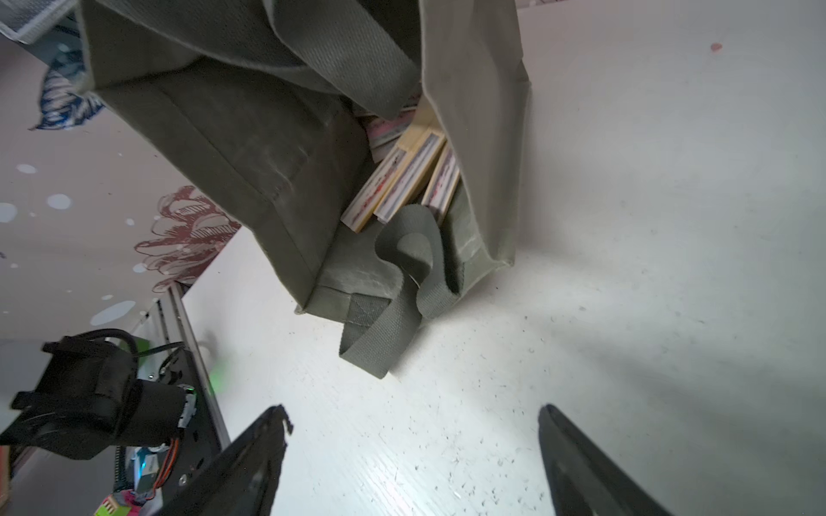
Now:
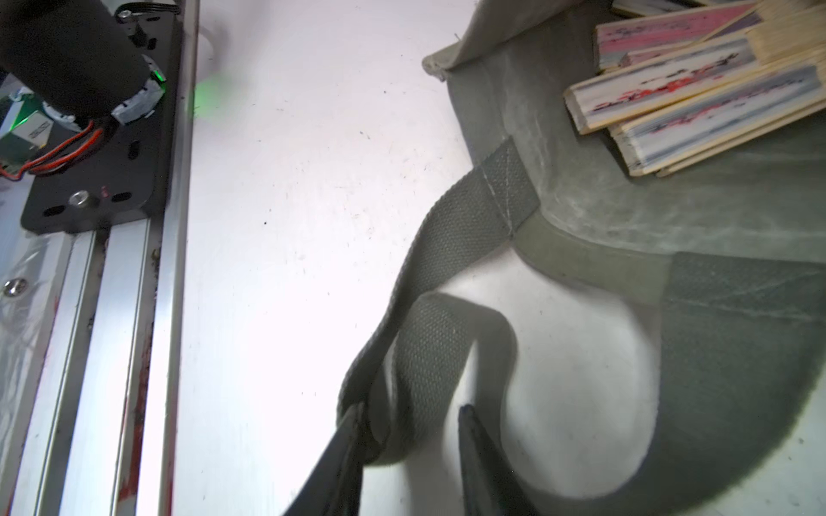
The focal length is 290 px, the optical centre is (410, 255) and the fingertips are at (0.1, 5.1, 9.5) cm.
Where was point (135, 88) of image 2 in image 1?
[182, 405]
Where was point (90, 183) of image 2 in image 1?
[184, 469]
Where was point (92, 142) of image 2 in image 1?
[177, 448]
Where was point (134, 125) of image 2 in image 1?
[190, 423]
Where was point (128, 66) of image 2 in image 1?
[174, 397]
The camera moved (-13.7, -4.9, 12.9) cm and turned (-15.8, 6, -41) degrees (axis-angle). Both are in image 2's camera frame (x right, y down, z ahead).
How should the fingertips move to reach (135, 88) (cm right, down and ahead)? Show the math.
Match in image 1: (182, 405)
Lens distortion: small, but non-square pixels can throw off triangulation
Estimated depth ~ 19.4 cm
Right of the camera ~ -18.4 cm
Down from the camera ~ -10.5 cm
Offset = (right, down, depth) - fingertips = (-18.4, -10.5, 19.4) - (0.1, 5.1, 9.5) = (-18.5, -15.6, 9.9) cm
Between the fingers? no
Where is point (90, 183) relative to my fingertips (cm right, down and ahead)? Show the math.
Match in image 1: (184, 469)
Lens distortion: small
With the camera's turn undone = (184, 469) rotated by (15.8, -6, 41) degrees = (89, 181)
Parallax in y = 181 - 183 = -2 px, too small to triangulate
Estimated depth ~ 17.5 cm
Right of the camera ~ -19.3 cm
Down from the camera ~ -4.1 cm
Offset = (right, down, depth) - fingertips = (-19.3, -4.1, 17.5) - (0.1, 5.1, 9.5) = (-19.4, -9.2, 8.0) cm
Between the fingers? no
